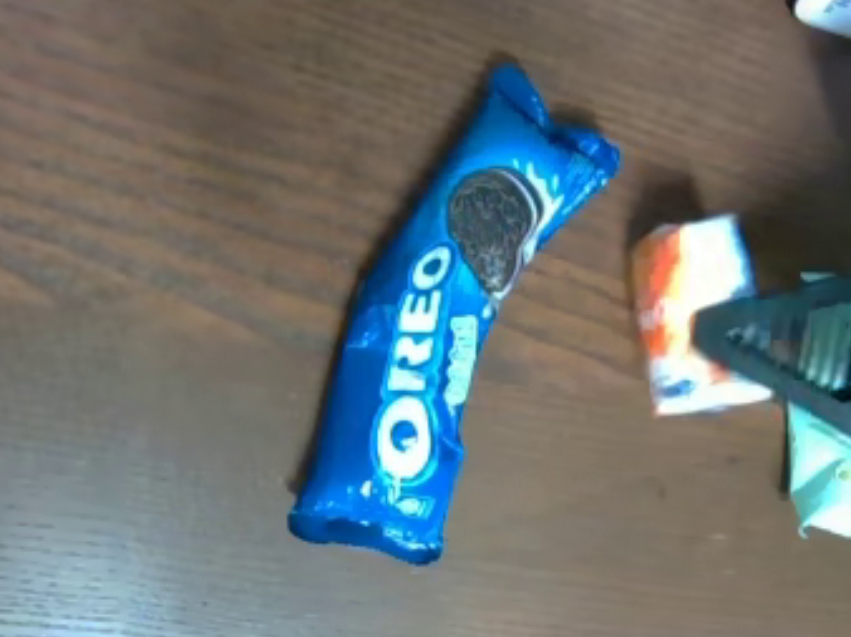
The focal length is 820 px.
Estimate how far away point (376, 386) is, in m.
0.300
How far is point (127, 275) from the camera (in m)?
0.297
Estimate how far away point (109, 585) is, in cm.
30.4
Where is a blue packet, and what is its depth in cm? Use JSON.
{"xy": [529, 167], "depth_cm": 30.3}
